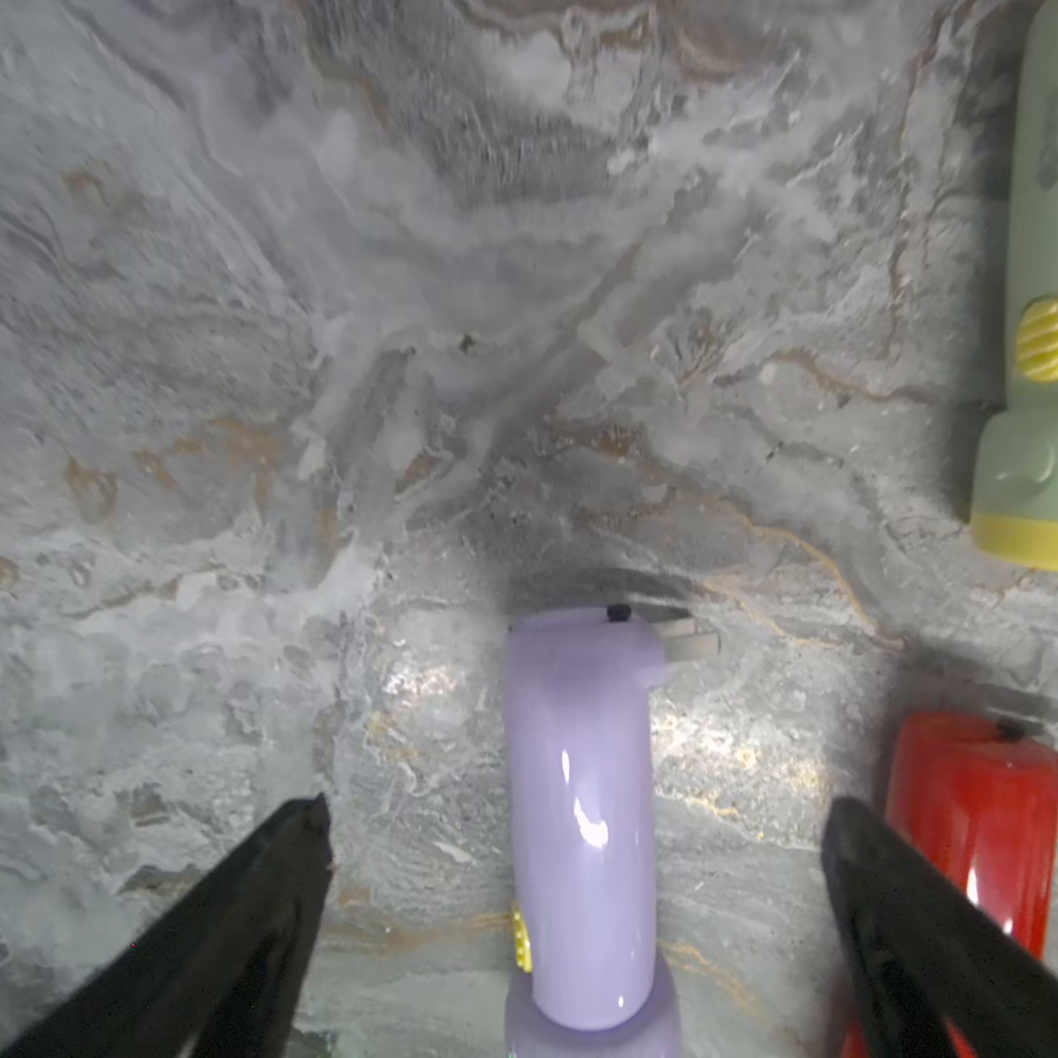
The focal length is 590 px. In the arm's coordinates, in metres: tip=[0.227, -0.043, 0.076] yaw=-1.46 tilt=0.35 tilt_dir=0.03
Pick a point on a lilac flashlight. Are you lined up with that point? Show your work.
Lilac flashlight: at (580, 824)
Where the gripper would land: (570, 719)
Offset right in the image ≈ 0.001 m
Offset up in the image ≈ -0.023 m
Image right, in the arm's axes = (cos(yaw), sin(yaw)) = (cos(-1.46), sin(-1.46)) = (0.111, -0.994)
Image up, in the arm's axes = (-sin(yaw), cos(yaw)) = (0.994, 0.111)
Move = offset right × image right + offset up × image up = 0.001 × (0.111, -0.994) + (-0.023) × (0.994, 0.111) = (-0.023, -0.004) m
New position = tip + move = (0.227, -0.043) + (-0.023, -0.004) = (0.204, -0.047) m
Distance to move = √((-0.023)² + (-0.004)²) = 0.023 m
Lined up (within 0.02 m)? 0.023 ≥ 0.02, so no
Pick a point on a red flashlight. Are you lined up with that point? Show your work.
Red flashlight: at (978, 806)
Where the gripper would land: (570, 719)
Offset right in the image ≈ 0.098 m
Offset up in the image ≈ -0.025 m
Image right, in the arm's axes = (cos(yaw), sin(yaw)) = (cos(-1.46), sin(-1.46)) = (0.111, -0.994)
Image up, in the arm's axes = (-sin(yaw), cos(yaw)) = (0.994, 0.111)
Move = offset right × image right + offset up × image up = 0.098 × (0.111, -0.994) + (-0.025) × (0.994, 0.111) = (-0.014, -0.100) m
New position = tip + move = (0.227, -0.043) + (-0.014, -0.100) = (0.213, -0.143) m
Distance to move = √((-0.014)² + (-0.100)²) = 0.101 m
Lined up (within 0.02 m)? 0.101 ≥ 0.02, so no
